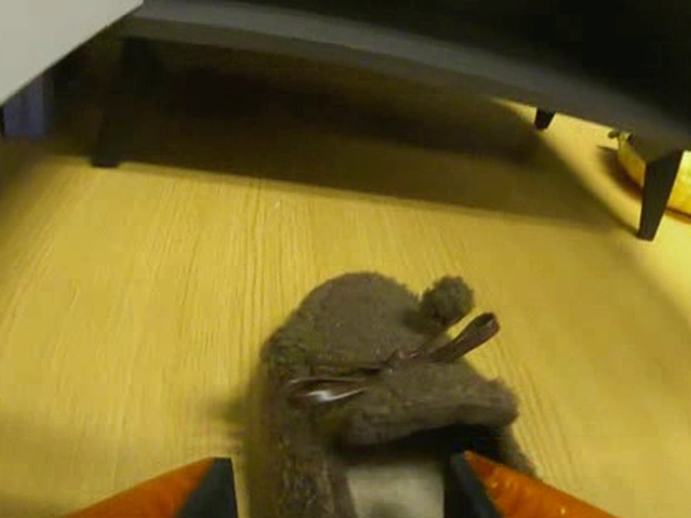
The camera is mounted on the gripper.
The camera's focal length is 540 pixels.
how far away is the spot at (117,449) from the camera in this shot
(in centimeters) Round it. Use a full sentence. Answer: Looking through the camera, the spot at (117,449) is about 17 centimeters away.
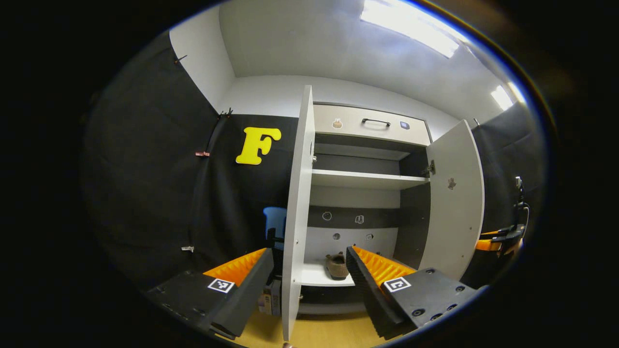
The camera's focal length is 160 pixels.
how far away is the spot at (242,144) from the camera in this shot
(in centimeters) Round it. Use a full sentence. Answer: Looking through the camera, the spot at (242,144) is about 97 centimeters away.
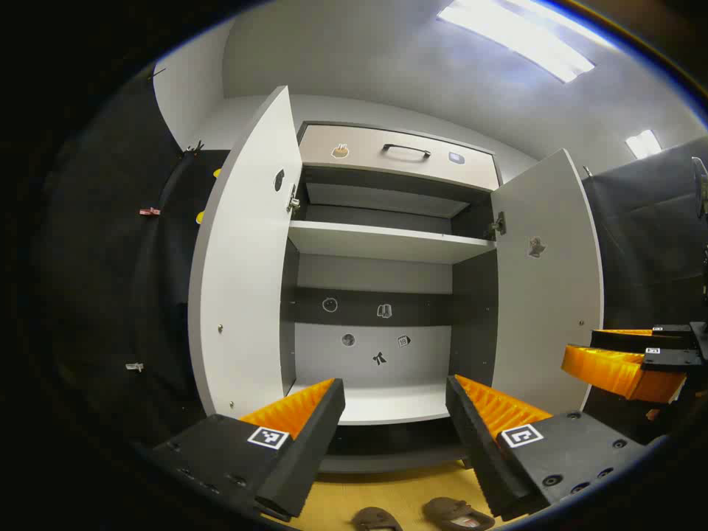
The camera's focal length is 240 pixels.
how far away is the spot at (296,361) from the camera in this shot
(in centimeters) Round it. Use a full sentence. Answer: Looking through the camera, the spot at (296,361) is about 66 centimeters away.
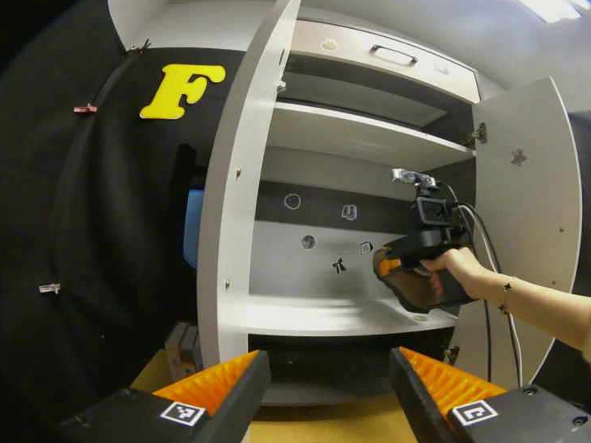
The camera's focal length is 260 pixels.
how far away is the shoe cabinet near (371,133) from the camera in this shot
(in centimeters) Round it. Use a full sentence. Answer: Looking through the camera, the shoe cabinet near (371,133) is about 49 centimeters away.
